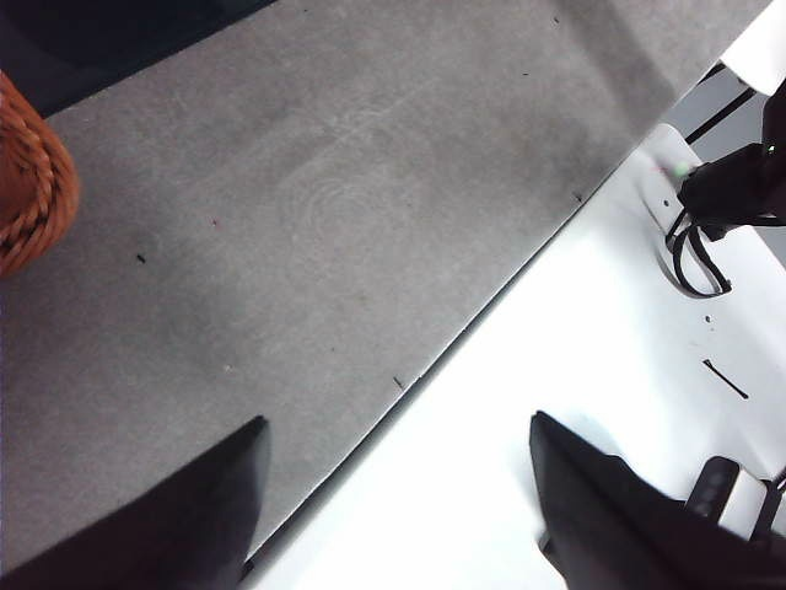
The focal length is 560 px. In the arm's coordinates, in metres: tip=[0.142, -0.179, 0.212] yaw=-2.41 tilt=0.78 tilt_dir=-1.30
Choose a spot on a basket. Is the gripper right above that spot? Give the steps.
Basket: at (39, 183)
Going straight down, the gripper lands at: (257, 461)
Offset right in the image ≈ -0.105 m
Offset up in the image ≈ 0.103 m
Image right, in the arm's axes = (cos(yaw), sin(yaw)) = (cos(-2.41), sin(-2.41)) = (-0.744, -0.668)
Image up, in the arm's axes = (-sin(yaw), cos(yaw)) = (0.668, -0.744)
Move = offset right * image right + offset up * image up = -0.105 * (-0.744, -0.668) + 0.103 * (0.668, -0.744) = (0.147, -0.006) m
Target = tip + move = (0.142, -0.179) + (0.147, -0.006) = (0.289, -0.185) m
Distance to move = sqrt(0.147^2 + (-0.006)^2) = 0.147 m
Lined up (within 0.02 m)? 0.147 >= 0.02, so no
